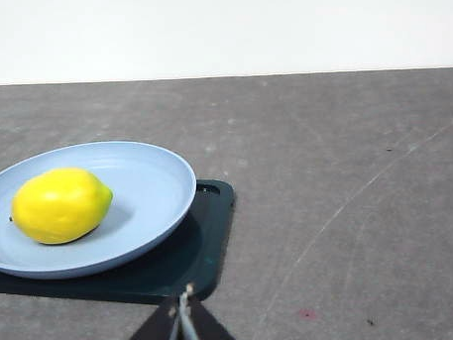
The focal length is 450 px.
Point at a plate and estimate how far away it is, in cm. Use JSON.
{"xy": [151, 181], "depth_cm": 42.1}
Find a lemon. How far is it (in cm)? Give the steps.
Pixel: (58, 205)
Opposite edges: (28, 236), (92, 173)
Size in the image = √((92 - 28)² + (236 - 173)²) = 90 px
Real size ≈ 6.9 cm
Distance from the camera = focal length × real size / size in the image = 450 × 6.9 / 90 = 34.5 cm
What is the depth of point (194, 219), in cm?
38.3
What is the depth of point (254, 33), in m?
0.699
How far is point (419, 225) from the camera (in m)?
0.354
